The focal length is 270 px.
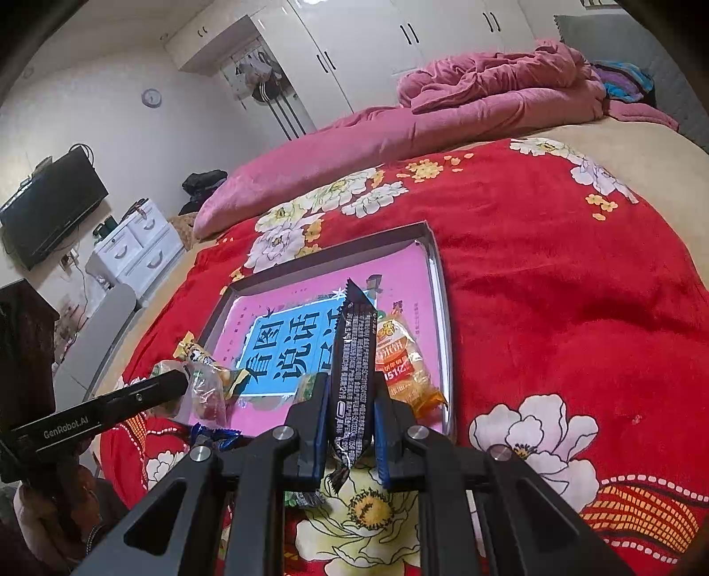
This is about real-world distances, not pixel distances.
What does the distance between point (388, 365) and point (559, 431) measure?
0.408 ft

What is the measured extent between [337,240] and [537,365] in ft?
1.021

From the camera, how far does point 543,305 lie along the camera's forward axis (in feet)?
0.599

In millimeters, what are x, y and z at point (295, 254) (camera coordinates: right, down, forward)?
(-89, -90, 423)

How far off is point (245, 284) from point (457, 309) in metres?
0.303

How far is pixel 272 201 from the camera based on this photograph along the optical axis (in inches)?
25.50

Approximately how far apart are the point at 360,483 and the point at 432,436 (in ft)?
0.371

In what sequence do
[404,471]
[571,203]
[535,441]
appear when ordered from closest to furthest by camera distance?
[404,471] → [535,441] → [571,203]

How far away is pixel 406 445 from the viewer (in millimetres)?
76

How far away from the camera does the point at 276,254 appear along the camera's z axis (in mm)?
448

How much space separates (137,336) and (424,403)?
0.745m

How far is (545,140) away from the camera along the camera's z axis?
32.9 cm

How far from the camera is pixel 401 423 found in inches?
3.37

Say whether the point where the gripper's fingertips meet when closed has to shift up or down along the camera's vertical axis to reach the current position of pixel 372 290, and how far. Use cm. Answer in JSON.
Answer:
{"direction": "up", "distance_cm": 5.8}

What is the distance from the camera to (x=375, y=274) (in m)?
0.298

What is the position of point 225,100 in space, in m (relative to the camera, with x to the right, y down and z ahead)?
(-1.529, -2.559, 2.307)

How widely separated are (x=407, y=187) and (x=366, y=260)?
6.70 inches

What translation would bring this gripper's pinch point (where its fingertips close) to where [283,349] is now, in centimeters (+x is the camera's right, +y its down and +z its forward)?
(-7.3, 0.5, 15.3)

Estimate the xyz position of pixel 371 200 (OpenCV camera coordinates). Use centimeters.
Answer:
(3.1, -17.4, 40.4)

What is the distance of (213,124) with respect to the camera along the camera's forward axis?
2.174 meters

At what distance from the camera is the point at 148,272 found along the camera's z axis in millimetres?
1268

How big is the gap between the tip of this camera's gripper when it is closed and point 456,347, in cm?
10.6

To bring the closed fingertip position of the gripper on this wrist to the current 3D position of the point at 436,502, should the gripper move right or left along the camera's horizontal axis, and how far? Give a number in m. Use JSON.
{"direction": "right", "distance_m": 0.019}

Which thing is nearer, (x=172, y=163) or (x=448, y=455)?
(x=448, y=455)

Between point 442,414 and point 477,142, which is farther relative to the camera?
point 477,142

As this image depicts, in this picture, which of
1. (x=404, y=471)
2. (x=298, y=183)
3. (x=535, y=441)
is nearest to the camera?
(x=404, y=471)

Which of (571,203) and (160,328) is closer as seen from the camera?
(571,203)
